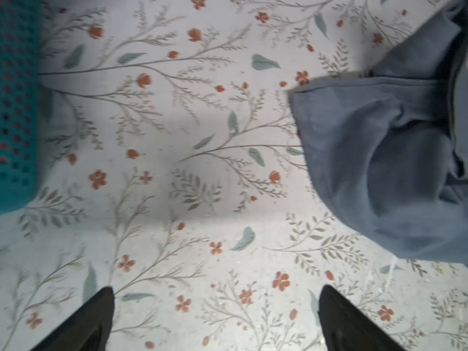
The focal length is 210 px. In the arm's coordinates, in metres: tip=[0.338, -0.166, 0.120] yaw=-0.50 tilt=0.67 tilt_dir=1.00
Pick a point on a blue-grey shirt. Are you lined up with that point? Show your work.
Blue-grey shirt: at (399, 155)
Where the gripper would land if lowered vertically: (207, 262)
Error right in the image ~ 0.173 m
Error up in the image ~ 0.089 m
Image right, in the arm's axes = (cos(yaw), sin(yaw)) = (cos(-0.50), sin(-0.50)) = (0.878, -0.479)
Image up, in the arm's axes = (-sin(yaw), cos(yaw)) = (0.479, 0.878)
Move = error right * image right + error up * image up = 0.173 * (0.878, -0.479) + 0.089 * (0.479, 0.878) = (0.195, -0.005) m
New position = tip + move = (0.338, -0.166) + (0.195, -0.005) = (0.533, -0.171) m
Distance to move = sqrt(0.195**2 + (-0.005)**2) = 0.195 m
Lined up (within 0.02 m)? 0.195 >= 0.02, so no
